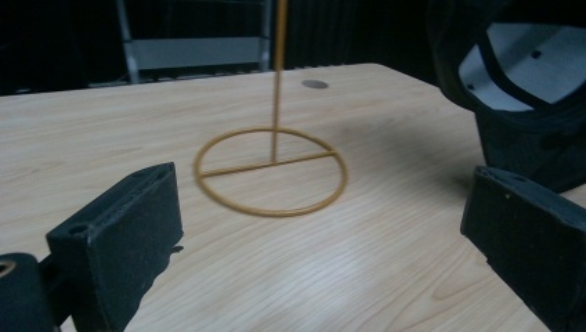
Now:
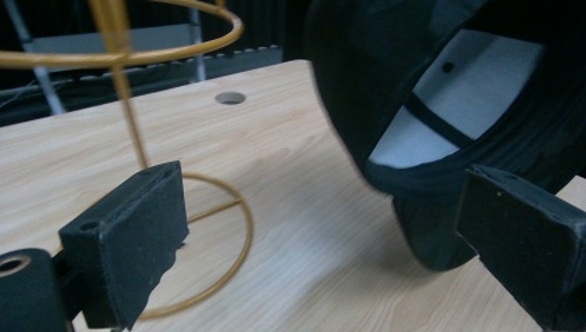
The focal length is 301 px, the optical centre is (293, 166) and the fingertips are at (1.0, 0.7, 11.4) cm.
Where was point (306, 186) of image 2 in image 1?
[391, 151]
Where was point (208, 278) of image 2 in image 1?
[312, 200]
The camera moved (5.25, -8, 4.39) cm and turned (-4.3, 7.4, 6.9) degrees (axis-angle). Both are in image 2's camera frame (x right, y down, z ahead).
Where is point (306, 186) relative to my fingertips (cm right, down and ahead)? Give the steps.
In image 1: (391, 151)
Lens distortion: small
Without the rotation = (391, 151) rotated by (4.3, -7.4, -6.9) degrees = (346, 120)
Shift in y = 120 - 186 = -66 px
Pixels from centre = 120 - 166 = -46 px
Depth = (focal length * move down - pixels from centre * move ahead) / shift = (301 * (-8) - (-46) * 4.39) / (-66) = (-2408 - (-201.94)) / (-66) = -2206.06 / (-66) = 33.4 cm
Right of the camera = (x - centre x) * depth / focal length = (306 - 293) * 33.4 / 301 = 1.4 cm
Down from the camera = (y - centre y) * depth / focal length = (186 - 166) * 33.4 / 301 = 2.2 cm
Offset = (right, down, depth) - fingertips = (1.4, 2.2, 33.4) - (1.0, 0.7, 11.4) = (0.4, 1.5, 22.0) cm
Between the fingers? no
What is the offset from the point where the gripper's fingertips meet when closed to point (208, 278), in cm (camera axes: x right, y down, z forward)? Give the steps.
In image 1: (312, 200)
Lens distortion: small
Without the rotation = (312, 200) rotated by (4.3, -7.4, -6.9) degrees = (276, 177)
Shift in y = 177 - 278 = -101 px
Pixels from centre = 177 - 166 = 11 px
Depth = (focal length * move down - pixels from centre * move ahead) / shift = (301 * (-8) - 11 * 4.39) / (-101) = (-2408 - 48.29) / (-101) = -2456.29 / (-101) = 24.3 cm
Right of the camera = (x - centre x) * depth / focal length = (208 - 293) * 24.3 / 301 = -6.9 cm
Down from the camera = (y - centre y) * depth / focal length = (278 - 166) * 24.3 / 301 = 9.0 cm
Offset = (right, down, depth) - fingertips = (-6.9, 9.0, 24.3) - (1.0, 0.7, 11.4) = (-7.9, 8.3, 12.9) cm
Between the fingers? no
